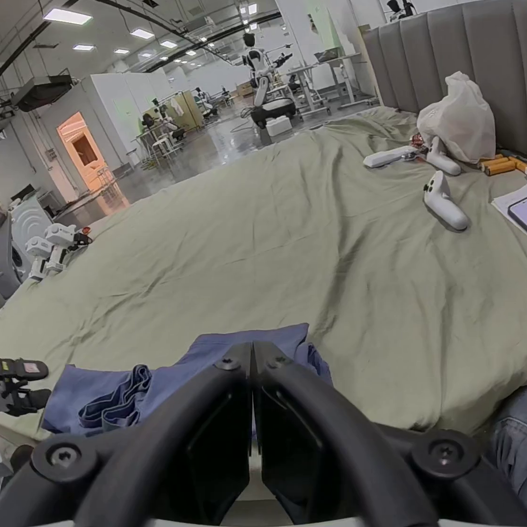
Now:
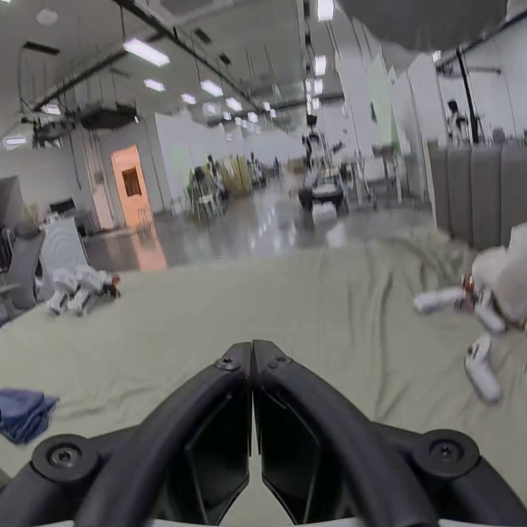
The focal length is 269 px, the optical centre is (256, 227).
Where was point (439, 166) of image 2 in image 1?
[372, 44]
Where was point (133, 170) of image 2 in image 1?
[82, 136]
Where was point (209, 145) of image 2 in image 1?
[152, 90]
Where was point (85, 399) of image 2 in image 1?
[74, 332]
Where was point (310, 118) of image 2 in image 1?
[247, 36]
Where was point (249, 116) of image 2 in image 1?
[187, 53]
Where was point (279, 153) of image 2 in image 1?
[226, 82]
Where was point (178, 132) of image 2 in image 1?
[118, 85]
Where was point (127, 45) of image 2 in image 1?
[47, 16]
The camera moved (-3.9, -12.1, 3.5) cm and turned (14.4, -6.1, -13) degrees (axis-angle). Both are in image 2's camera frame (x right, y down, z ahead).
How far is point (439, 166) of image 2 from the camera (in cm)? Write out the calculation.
Match in image 1: (372, 44)
Lens distortion: too large to triangulate
Estimated depth ≈ 90.6 cm
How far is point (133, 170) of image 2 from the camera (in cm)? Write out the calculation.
Match in image 1: (82, 136)
Lens distortion: too large to triangulate
Estimated depth ≈ 678.6 cm
